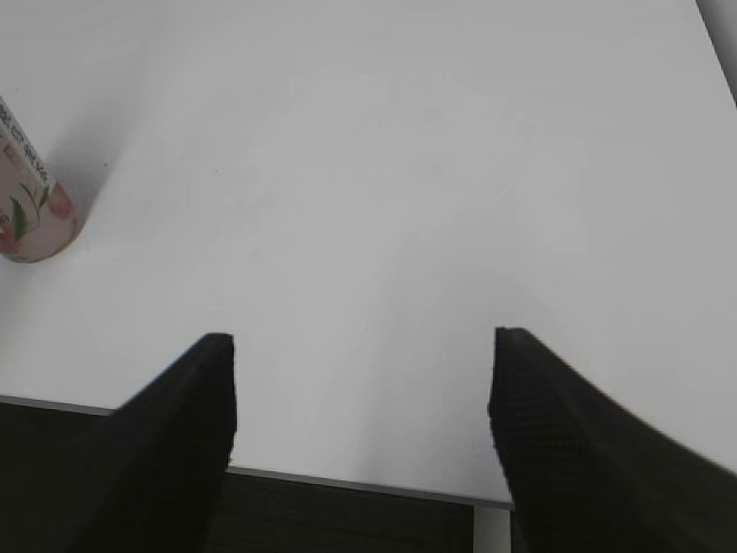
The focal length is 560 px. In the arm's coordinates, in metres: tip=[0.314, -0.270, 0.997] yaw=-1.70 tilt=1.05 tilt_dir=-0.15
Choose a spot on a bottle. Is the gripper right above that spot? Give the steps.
Bottle: pixel (39, 224)
Where the gripper would land: (346, 550)
Offset right in the picture ≈ -0.217 m
Offset up in the picture ≈ 0.206 m
Picture right, in the arm's axes = (cos(yaw), sin(yaw)) = (cos(-1.70), sin(-1.70)) = (-0.129, -0.992)
Picture up, in the arm's axes = (-sin(yaw), cos(yaw)) = (0.992, -0.129)
Move = offset right × picture right + offset up × picture up = -0.217 × (-0.129, -0.992) + 0.206 × (0.992, -0.129) = (0.232, 0.189) m
Goal = tip + move = (0.314, -0.270) + (0.232, 0.189) = (0.546, -0.081) m
Distance to move = √(0.232² + 0.189²) = 0.299 m
Lined up (within 0.02 m)? 0.299 ≥ 0.02, so no
